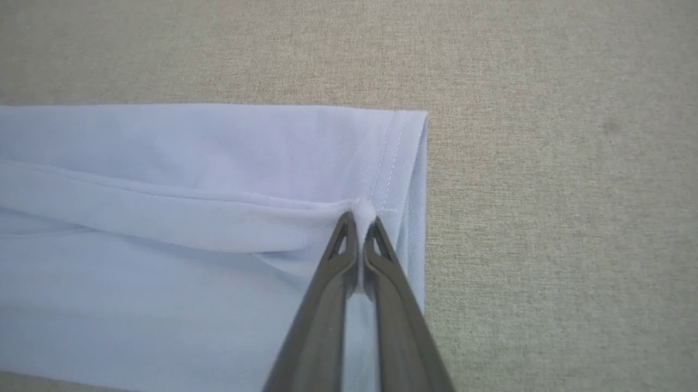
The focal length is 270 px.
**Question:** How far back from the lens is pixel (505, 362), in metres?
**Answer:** The z-distance from the camera to pixel (505, 362) is 0.126m.

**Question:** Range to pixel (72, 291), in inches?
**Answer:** Pixel (72, 291) sits 5.8in from the camera.

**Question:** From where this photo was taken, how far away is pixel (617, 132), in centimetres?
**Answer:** The depth of pixel (617, 132) is 15.2cm.

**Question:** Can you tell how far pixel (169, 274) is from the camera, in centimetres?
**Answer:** The distance between the lens and pixel (169, 274) is 14.6cm.

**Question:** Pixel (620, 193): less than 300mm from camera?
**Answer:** yes

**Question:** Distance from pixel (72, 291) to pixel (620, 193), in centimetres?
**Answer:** Between pixel (620, 193) and pixel (72, 291), the distance is 31.3cm.

